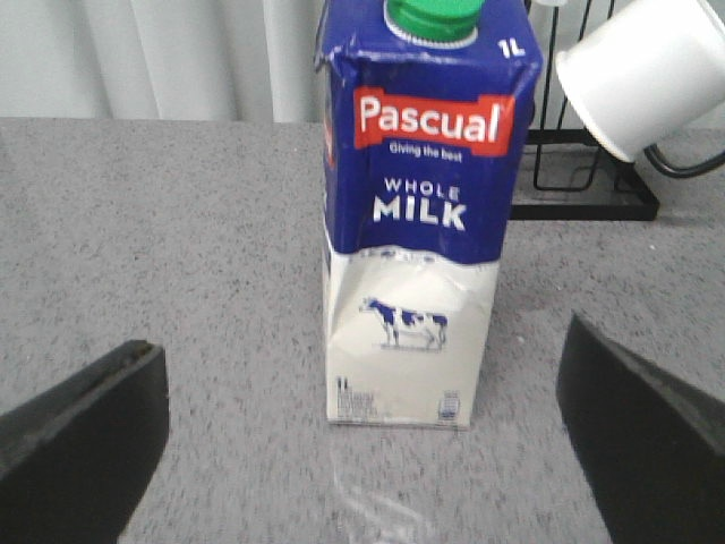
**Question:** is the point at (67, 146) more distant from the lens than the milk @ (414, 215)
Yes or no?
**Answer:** yes

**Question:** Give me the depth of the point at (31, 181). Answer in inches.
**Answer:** 19.2 inches

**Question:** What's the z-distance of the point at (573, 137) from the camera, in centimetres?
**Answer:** 52.7 centimetres

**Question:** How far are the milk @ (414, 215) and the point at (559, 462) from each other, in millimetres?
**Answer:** 154 millimetres

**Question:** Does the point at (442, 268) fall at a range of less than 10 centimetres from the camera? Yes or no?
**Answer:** no

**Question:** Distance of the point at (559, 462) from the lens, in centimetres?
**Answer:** 27.6 centimetres

